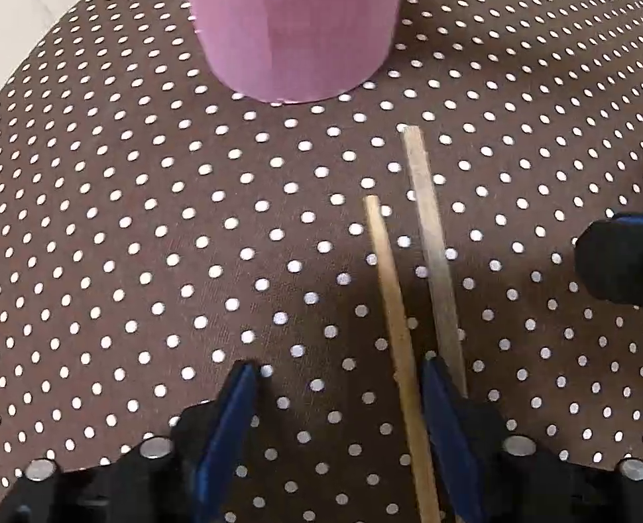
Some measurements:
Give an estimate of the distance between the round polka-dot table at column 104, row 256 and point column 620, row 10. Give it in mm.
284 mm
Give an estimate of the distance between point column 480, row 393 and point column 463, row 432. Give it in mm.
32 mm
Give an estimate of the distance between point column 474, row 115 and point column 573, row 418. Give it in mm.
109 mm
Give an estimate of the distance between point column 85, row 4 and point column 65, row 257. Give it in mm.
149 mm
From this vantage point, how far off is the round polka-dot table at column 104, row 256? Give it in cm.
12.4 cm
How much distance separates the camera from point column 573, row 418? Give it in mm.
105 mm
